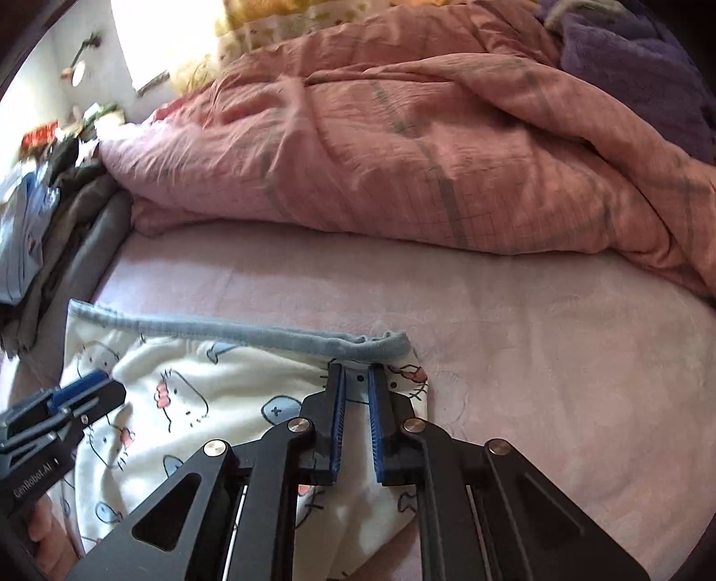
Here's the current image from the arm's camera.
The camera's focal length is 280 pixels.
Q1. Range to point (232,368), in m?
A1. About 0.120 m

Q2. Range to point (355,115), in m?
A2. About 0.165 m

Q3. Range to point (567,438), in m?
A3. About 0.084 m

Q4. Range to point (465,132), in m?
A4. About 0.151 m

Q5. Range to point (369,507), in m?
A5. About 0.080 m

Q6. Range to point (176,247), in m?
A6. About 0.219 m

